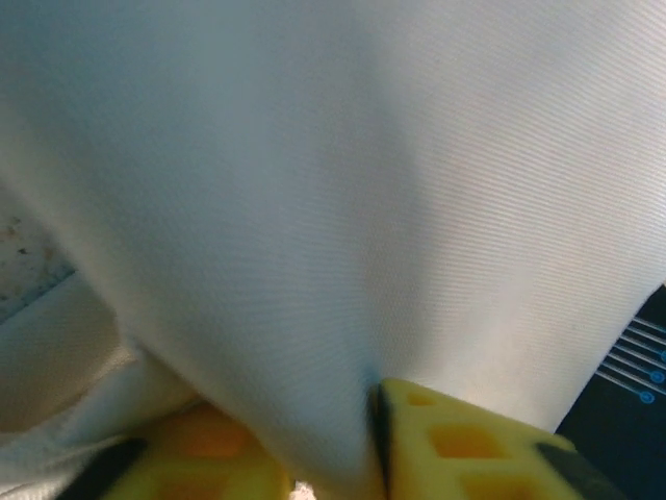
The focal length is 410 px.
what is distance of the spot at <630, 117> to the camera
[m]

Roughly 0.150 m.

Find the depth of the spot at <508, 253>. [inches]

Approximately 5.6 in.

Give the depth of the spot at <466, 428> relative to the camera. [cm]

I'd say 7.0 cm.

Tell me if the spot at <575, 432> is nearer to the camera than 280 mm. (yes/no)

no

